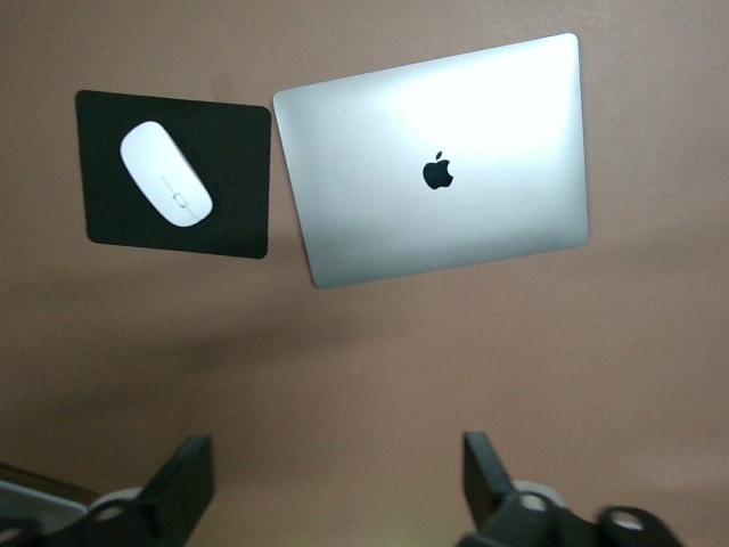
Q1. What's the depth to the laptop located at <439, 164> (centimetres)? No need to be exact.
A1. From the viewpoint of this photo, the laptop located at <439, 164> is 46 cm away.

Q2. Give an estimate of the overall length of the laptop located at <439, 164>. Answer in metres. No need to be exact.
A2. The longest side of the laptop located at <439, 164> is approximately 0.30 m.

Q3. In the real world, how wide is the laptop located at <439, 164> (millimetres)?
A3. The physical width of the laptop located at <439, 164> comes out to 212 mm.

